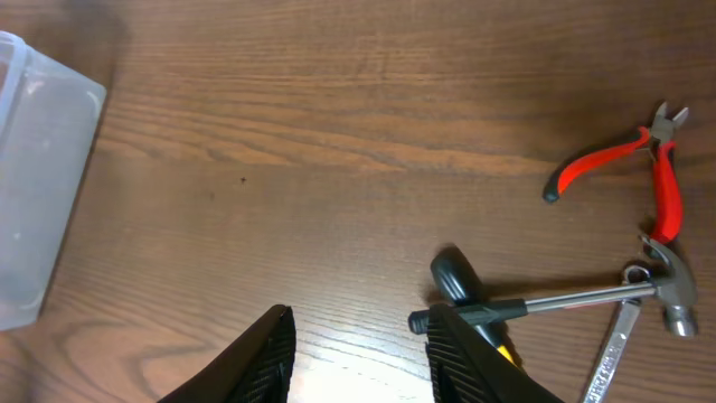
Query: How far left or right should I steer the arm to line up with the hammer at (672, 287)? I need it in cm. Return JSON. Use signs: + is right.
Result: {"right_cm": 20.3}
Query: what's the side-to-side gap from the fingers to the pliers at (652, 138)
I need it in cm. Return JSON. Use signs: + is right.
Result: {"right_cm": 21.1}
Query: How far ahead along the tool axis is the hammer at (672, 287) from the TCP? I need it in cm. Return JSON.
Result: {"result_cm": 11.6}
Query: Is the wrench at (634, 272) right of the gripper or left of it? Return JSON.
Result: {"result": "right"}
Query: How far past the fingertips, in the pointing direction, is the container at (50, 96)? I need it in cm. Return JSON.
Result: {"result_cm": 30.6}
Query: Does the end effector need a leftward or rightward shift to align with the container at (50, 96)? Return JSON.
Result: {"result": "left"}
